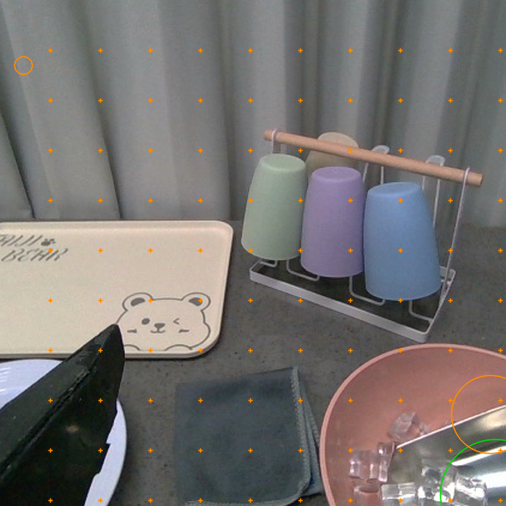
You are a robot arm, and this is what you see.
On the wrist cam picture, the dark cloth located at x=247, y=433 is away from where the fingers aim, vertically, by 28.7 cm down.
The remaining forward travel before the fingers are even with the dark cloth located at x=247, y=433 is 19.2 cm.
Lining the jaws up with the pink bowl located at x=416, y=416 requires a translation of 10.7 cm right and 25.0 cm down.
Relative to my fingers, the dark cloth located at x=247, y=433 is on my left.
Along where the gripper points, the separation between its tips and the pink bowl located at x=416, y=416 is 17.9 cm.
